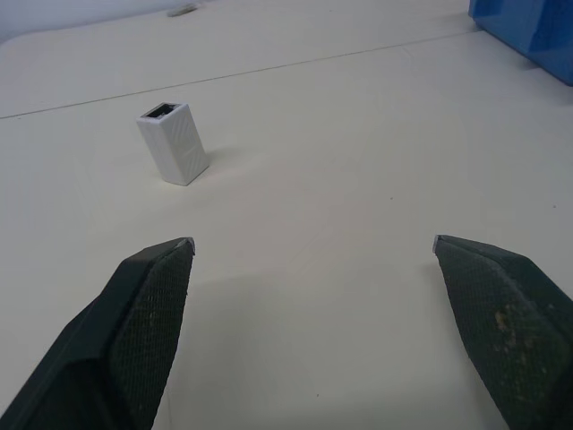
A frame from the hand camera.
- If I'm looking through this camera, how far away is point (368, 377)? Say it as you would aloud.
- Nine centimetres
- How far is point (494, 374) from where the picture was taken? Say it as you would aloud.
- Seven centimetres
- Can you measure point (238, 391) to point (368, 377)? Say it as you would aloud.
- Three centimetres
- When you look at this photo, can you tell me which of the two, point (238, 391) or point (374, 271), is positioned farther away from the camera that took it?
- Point (374, 271)
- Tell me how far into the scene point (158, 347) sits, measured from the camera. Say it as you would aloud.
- Seven centimetres
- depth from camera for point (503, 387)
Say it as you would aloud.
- Seven centimetres
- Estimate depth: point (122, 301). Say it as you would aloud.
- Six centimetres
